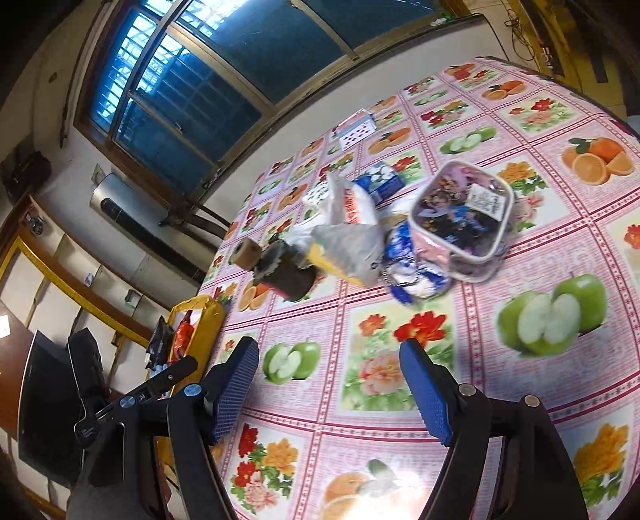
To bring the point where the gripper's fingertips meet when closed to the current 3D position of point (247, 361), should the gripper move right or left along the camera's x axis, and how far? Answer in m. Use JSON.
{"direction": "left", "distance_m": 0.036}

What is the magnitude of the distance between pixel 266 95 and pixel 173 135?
2.825 ft

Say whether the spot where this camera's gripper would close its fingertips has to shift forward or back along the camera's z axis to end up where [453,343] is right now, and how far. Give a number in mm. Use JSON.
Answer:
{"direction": "forward", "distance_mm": 22}

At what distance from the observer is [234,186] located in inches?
65.84

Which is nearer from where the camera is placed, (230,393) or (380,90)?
(230,393)

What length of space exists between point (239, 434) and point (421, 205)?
11.28 inches

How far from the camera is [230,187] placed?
5.531 feet

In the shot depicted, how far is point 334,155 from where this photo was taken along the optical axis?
513 mm

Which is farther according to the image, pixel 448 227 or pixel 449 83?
pixel 449 83

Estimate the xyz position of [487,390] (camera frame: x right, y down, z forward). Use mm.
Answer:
(99, 71, 117)

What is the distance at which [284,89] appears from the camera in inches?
46.29

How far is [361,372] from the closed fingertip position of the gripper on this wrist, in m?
0.076

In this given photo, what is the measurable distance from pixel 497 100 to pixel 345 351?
0.427m

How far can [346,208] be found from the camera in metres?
0.230

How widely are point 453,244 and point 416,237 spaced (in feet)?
0.086

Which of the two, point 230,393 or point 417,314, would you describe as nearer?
point 230,393

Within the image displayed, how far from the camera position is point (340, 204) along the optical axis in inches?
8.94

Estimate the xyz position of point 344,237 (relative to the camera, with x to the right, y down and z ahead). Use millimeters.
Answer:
(13, -29, 184)

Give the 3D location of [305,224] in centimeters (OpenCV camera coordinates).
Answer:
(-3.3, -8.0, 38.1)

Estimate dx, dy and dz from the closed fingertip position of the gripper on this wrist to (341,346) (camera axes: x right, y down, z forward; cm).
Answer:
(1.2, 2.7, 8.7)

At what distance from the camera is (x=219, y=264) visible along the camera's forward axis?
22.54 inches

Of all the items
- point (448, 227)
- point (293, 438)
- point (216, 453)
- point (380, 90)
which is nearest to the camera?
point (448, 227)

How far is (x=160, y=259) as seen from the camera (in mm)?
1783

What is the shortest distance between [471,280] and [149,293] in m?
2.301

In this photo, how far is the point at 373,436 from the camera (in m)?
0.145

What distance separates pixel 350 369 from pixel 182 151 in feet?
6.882

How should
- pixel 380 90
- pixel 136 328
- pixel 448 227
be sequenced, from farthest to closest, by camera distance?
pixel 136 328 > pixel 380 90 > pixel 448 227
